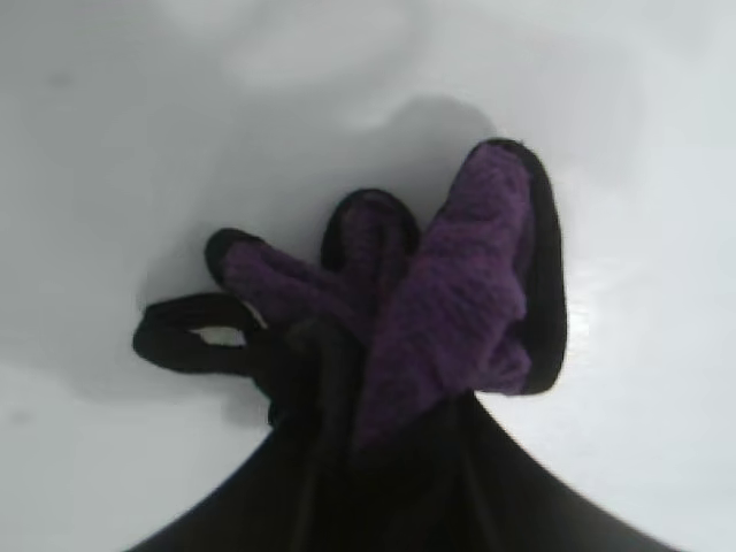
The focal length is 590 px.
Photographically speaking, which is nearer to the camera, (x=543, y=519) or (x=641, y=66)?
(x=543, y=519)

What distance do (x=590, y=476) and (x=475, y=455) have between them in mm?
107

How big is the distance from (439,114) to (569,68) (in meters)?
0.034

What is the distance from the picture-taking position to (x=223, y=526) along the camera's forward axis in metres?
0.068

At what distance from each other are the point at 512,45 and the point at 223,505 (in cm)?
12.1

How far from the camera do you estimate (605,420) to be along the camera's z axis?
0.170 meters

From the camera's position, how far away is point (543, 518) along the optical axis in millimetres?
69

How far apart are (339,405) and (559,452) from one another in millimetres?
97

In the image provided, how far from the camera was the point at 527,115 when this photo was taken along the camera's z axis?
149 mm

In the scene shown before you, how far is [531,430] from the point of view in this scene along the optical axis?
0.552 feet

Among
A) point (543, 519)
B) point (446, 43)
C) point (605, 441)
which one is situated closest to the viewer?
point (543, 519)

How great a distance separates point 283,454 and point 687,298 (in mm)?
128

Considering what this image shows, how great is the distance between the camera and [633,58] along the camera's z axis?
0.148 metres

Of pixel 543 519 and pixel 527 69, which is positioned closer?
pixel 543 519

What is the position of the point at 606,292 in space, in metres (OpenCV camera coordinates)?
(0.064, 0.008, 0.161)

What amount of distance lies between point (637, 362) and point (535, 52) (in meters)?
0.090

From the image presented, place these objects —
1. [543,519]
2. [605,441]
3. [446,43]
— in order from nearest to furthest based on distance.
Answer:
[543,519] < [446,43] < [605,441]

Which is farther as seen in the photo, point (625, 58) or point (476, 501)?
point (625, 58)

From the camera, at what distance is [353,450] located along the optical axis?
90 millimetres

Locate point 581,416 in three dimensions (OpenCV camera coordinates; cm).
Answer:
(6.0, 4.4, 16.9)

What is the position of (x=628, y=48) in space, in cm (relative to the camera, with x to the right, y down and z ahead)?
(6.4, -5.3, 14.8)

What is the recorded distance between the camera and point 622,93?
0.492 ft

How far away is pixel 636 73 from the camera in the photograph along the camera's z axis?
5.88 inches
